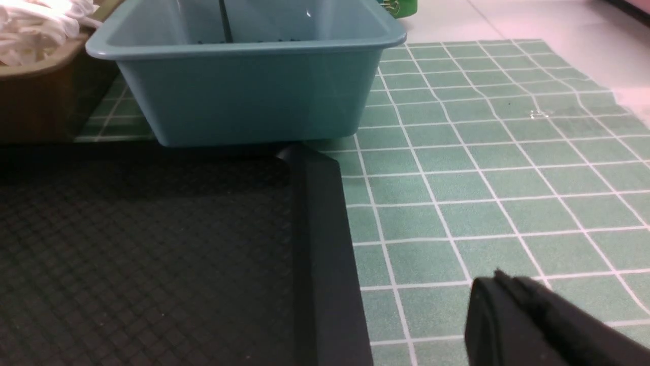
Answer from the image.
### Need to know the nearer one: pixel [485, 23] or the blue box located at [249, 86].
Should be the blue box located at [249, 86].

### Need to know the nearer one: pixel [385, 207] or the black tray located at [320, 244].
Should be the black tray located at [320, 244].

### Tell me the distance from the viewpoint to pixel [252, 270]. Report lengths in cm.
It's 30.3 cm away.

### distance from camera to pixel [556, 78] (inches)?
It's about 21.8 in away.

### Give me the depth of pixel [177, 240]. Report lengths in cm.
That's 32.3 cm.

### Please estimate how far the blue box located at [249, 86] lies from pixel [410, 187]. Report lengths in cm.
Around 15.2 cm.

